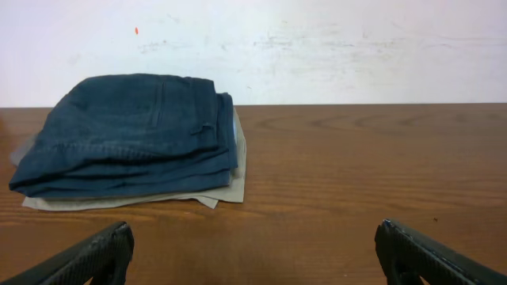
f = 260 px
### How far does the hand have to reach forward to get level with the navy fabric at (136, 137)?
[A] 216 mm
[B] 309 mm
[C] 635 mm
[D] 443 mm
[A]

### L/R offset to the navy fabric at (136, 137) from the tips?
[A] left 146 mm
[B] right 146 mm
[A]

